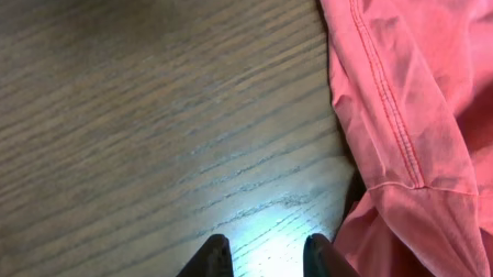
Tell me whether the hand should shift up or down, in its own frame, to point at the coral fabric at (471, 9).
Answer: up
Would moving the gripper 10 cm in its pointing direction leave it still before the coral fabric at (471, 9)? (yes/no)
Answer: yes
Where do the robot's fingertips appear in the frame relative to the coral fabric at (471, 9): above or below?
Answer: below
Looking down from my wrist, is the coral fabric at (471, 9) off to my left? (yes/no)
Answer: no
